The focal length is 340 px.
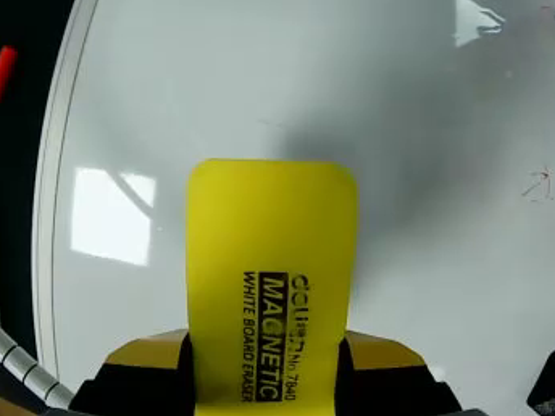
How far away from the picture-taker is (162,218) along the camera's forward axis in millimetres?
190

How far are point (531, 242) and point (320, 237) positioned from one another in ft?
0.78

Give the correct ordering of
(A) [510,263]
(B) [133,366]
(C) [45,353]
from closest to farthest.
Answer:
(B) [133,366], (C) [45,353], (A) [510,263]

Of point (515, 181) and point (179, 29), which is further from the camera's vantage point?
point (515, 181)

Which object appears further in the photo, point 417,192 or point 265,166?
point 417,192

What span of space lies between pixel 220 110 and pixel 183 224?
69 millimetres

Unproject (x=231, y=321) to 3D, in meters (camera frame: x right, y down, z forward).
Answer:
(-0.013, 0.032, 0.092)

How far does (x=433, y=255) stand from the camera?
0.695 ft

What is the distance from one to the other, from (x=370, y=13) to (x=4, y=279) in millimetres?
317

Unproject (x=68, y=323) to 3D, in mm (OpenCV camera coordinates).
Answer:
(-144, 83, 195)

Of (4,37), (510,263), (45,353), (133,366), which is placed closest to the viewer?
(133,366)

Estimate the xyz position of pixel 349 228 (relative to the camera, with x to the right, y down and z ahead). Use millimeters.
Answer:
(20, 6, 92)

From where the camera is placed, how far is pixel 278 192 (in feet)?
0.30

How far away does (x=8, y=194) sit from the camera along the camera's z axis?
0.593 ft

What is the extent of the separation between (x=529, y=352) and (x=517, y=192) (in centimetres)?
17.2

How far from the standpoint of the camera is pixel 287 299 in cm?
9.2

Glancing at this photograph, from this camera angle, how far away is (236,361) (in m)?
0.09

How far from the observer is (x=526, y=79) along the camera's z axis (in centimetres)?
20.1

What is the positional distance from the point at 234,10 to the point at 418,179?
15.3 centimetres

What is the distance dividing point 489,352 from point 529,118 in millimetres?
197

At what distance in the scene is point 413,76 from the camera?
192 millimetres

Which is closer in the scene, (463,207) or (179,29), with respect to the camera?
(179,29)

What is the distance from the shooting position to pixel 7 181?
179 mm
